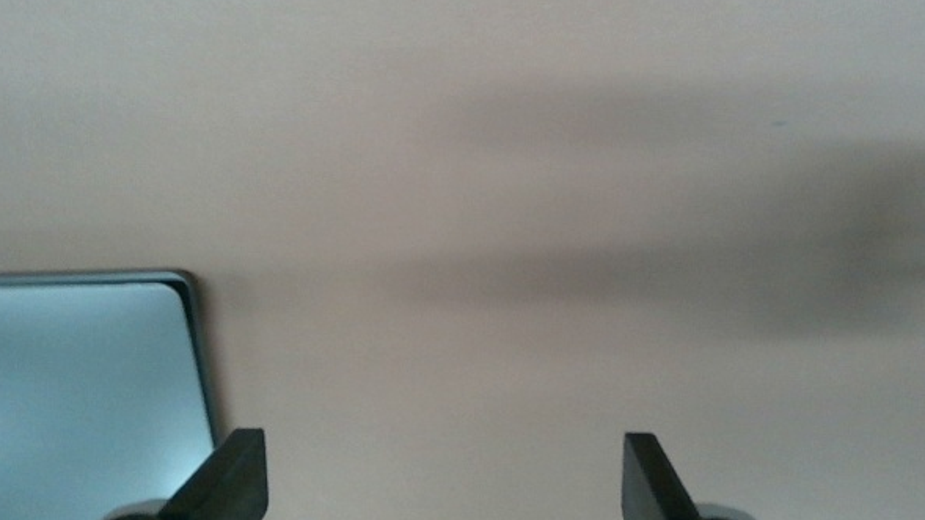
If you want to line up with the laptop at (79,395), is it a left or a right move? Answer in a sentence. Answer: In this image, the laptop at (79,395) sits on the gripper's left.
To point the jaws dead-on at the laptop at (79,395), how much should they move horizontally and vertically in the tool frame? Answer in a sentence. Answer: The sideways and vertical offset from the gripper's axis to the laptop at (79,395) is 0.224 m to the left and 0.059 m down.
